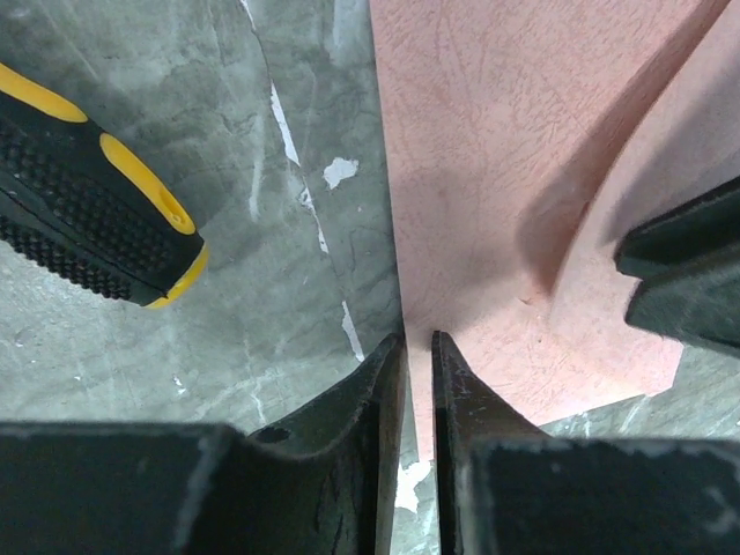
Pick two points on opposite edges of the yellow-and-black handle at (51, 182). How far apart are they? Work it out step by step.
True size ≈ 2.4 cm
Edges: (8, 243), (94, 123)
Apparent size = √((94 − 8)² + (243 − 123)²) = 148 px
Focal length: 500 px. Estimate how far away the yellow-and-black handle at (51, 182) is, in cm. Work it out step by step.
Depth = focal length × true size / apparent size = 500 × 2.4 / 148 = 8.1 cm
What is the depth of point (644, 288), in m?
0.12
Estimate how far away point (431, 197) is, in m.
0.13
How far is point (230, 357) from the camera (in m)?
0.14
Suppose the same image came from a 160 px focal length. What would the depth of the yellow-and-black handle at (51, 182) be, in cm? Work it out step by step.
Depth = focal length × true size / apparent size = 160 × 2.4 / 148 = 2.6 cm
